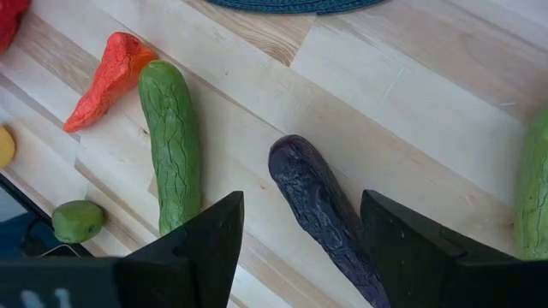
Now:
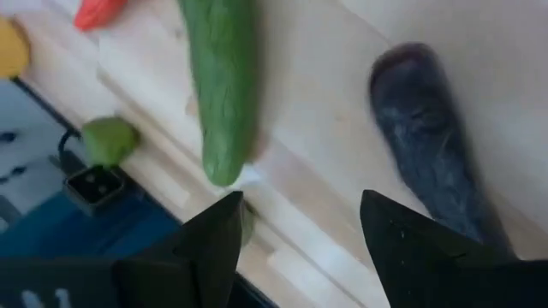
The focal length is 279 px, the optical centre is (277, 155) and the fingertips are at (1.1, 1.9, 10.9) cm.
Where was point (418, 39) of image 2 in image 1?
[297, 133]
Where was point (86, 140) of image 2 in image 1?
[55, 222]
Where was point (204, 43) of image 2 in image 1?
[161, 138]
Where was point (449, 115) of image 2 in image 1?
[318, 177]
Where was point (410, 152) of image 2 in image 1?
[299, 204]
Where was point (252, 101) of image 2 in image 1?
[197, 178]
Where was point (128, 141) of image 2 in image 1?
[96, 220]
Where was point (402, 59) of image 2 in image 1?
[283, 144]
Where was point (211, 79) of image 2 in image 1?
[166, 163]
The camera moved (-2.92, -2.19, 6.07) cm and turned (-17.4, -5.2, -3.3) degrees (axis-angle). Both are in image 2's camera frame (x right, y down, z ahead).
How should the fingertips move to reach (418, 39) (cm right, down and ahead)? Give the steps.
Same point in image 1: (297, 133)
Lens distortion: small
With the camera's turn undone = (297, 133) rotated by (17.4, 5.2, 3.3) degrees = (329, 44)
Disparity in x = 329 - 418 = -89 px
Pixels from centre = 329 - 277 = 52 px
Depth = (focal length × move right - pixels from centre × move ahead) / disparity = (279 × (-2.92) - 52 × 6.07) / (-89) = (-814.68 - 315.64) / (-89) = -1130.32 / (-89) = 12.7 cm
Right of the camera = (x - centre x) × depth / focal length = (418 - 277) × 12.7 / 279 = 6.4 cm
Down from the camera = (y - centre y) × depth / focal length = (39 - 155) × 12.7 / 279 = -5.3 cm
From the fingertips = (right, down, depth) - fingertips = (6.4, -5.3, 12.7) - (1.1, 1.9, 10.9) = (5.3, -7.2, 1.8) cm
Would the fingertips close on that exact spot? no
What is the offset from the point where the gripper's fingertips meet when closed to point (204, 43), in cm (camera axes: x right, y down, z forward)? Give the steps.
Same point in image 1: (161, 138)
Lens distortion: small, but the shift is too small to rely on once the turn is undone
Depth by eye ≈ 14.5 cm
Right of the camera = (x - centre x) × depth / focal length = (204 - 277) × 14.5 / 279 = -3.8 cm
Down from the camera = (y - centre y) × depth / focal length = (43 - 155) × 14.5 / 279 = -5.8 cm
From the fingertips = (right, down, depth) - fingertips = (-3.8, -5.8, 14.5) - (1.1, 1.9, 10.9) = (-4.9, -7.7, 3.6) cm
Would the fingertips close on that exact spot? no
